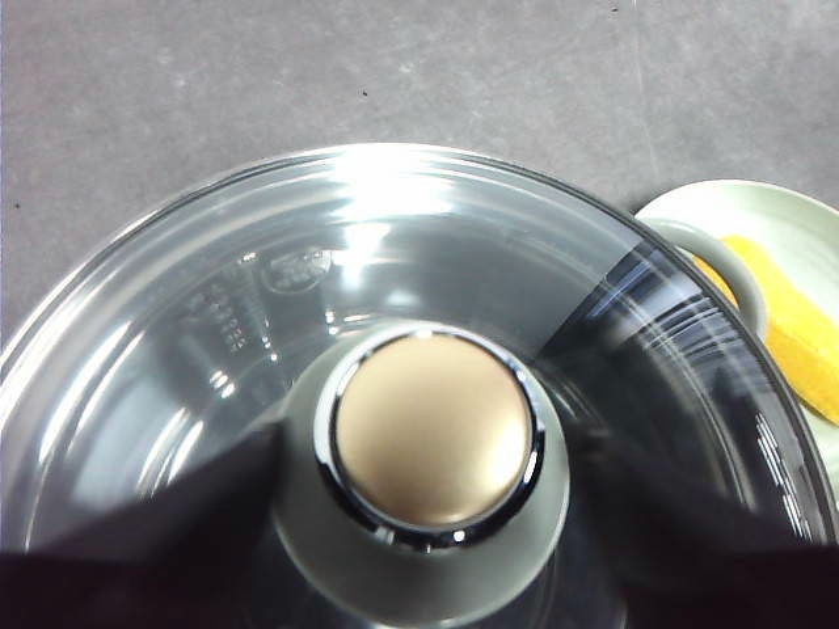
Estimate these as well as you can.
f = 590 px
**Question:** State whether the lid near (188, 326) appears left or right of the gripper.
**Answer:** Left

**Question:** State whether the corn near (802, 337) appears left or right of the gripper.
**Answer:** Right

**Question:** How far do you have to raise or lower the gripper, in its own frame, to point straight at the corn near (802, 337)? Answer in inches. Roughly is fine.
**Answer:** Down 2 inches

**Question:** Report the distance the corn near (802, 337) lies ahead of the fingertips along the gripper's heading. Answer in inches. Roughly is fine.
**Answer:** Approx. 7 inches

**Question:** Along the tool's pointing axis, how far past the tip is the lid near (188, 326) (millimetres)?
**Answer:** Approx. 74 millimetres

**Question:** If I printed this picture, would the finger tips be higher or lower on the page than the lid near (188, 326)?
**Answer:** Lower

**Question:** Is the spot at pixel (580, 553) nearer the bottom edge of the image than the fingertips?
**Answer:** Yes

